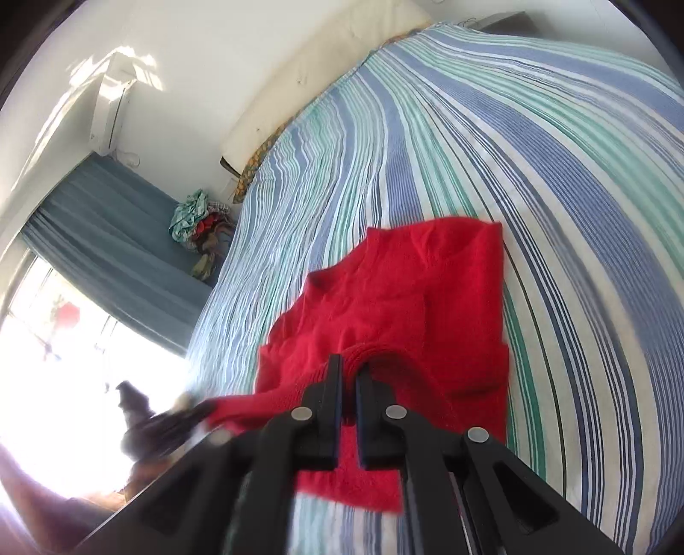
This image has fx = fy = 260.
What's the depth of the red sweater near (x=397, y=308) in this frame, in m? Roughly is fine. 0.25
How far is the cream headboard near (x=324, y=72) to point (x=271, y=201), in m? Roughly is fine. 0.79
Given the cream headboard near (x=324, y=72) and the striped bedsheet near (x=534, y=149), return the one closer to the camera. striped bedsheet
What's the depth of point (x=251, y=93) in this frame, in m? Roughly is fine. 1.25
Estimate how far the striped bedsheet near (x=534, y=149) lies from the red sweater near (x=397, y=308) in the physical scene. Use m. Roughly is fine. 0.24
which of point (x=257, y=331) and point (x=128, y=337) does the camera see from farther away point (x=128, y=337)
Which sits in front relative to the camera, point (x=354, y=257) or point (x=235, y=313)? point (x=354, y=257)
